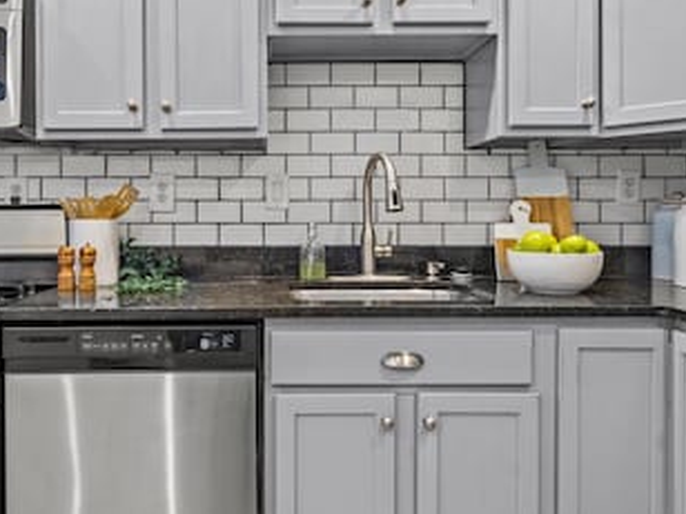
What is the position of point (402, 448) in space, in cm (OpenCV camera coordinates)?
(15, 49, 208)

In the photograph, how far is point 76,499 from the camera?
6.48 ft

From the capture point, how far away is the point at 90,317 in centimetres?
196

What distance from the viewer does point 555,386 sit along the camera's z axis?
2120 mm

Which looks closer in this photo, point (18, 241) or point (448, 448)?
point (448, 448)

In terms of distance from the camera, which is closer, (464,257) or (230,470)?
(230,470)

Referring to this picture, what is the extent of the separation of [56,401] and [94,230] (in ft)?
2.05

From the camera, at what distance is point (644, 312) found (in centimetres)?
212

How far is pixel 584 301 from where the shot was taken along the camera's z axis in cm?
219

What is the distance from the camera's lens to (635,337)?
6.96 feet

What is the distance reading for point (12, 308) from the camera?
198 centimetres

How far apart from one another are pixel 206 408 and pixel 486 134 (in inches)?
49.0

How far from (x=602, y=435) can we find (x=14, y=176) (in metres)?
2.00

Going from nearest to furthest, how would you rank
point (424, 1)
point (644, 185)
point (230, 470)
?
1. point (230, 470)
2. point (424, 1)
3. point (644, 185)

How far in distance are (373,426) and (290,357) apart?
277mm

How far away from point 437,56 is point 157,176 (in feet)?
3.47

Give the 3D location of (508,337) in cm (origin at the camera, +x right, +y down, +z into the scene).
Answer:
(42, 20, 209)

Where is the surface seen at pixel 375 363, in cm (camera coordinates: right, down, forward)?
(8, 27, 207)

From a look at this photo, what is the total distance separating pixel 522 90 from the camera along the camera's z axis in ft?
8.01

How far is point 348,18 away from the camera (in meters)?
2.37

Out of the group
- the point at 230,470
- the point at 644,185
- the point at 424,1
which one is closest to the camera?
the point at 230,470

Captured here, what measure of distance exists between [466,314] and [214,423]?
2.31ft
